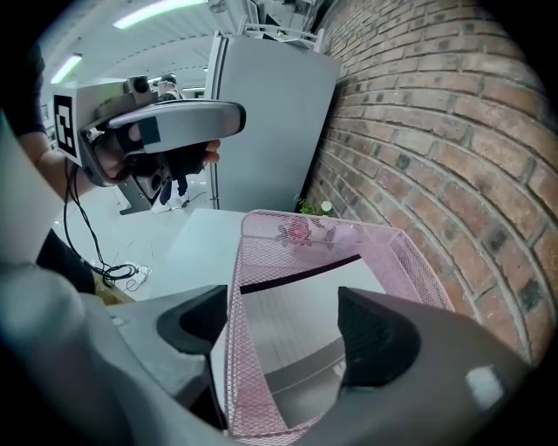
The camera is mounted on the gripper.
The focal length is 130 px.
**I need to know which is nearer the camera, the spot at 215,141 or the spot at 361,329.**
The spot at 361,329

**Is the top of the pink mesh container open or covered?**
The top of the pink mesh container is open.

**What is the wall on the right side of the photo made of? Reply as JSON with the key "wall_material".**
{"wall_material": "brick"}

**the depth at the spot at 301,300 in centimeters?**
14.0 cm

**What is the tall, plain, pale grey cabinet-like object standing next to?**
The brick wall

**how far away is the spot at 301,300 from the spot at 213,133
(Unit: centimeters)**
17.8 cm

